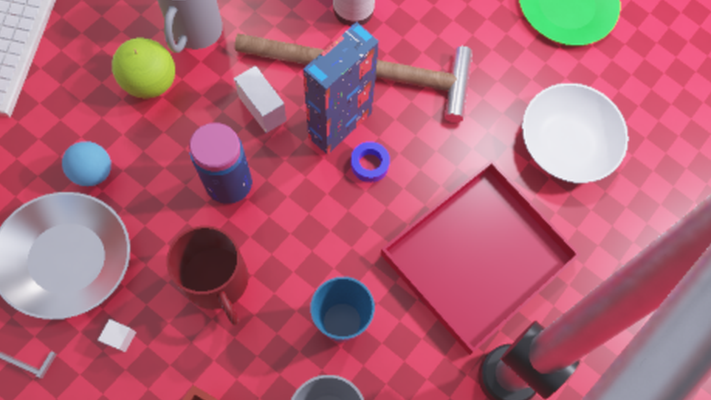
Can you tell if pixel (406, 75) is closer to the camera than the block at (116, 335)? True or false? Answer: false
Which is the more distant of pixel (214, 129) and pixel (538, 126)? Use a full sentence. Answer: Of pixel (214, 129) and pixel (538, 126), the camera is farther from pixel (538, 126).
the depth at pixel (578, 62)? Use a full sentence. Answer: The distance from the camera to pixel (578, 62) comes out to 1072 mm.
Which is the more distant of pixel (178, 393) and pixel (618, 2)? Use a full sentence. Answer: Ranking pixel (178, 393) and pixel (618, 2) by depth, the farther comes out as pixel (618, 2).
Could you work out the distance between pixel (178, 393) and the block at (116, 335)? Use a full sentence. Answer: The direct distance between pixel (178, 393) and the block at (116, 335) works out to 101 mm.
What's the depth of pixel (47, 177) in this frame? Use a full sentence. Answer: In this image, the depth of pixel (47, 177) is roughly 984 mm.
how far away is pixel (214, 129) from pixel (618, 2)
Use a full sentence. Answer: The direct distance between pixel (618, 2) and pixel (214, 129) works out to 651 mm.
